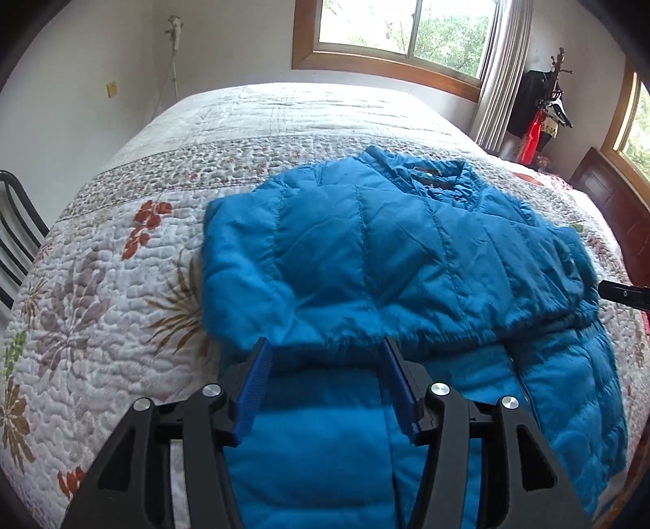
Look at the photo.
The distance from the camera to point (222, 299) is 14.8 cm.
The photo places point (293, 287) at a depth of 16.2 cm.
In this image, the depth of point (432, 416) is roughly 6.6 cm.
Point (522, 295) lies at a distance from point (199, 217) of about 33.7 cm.
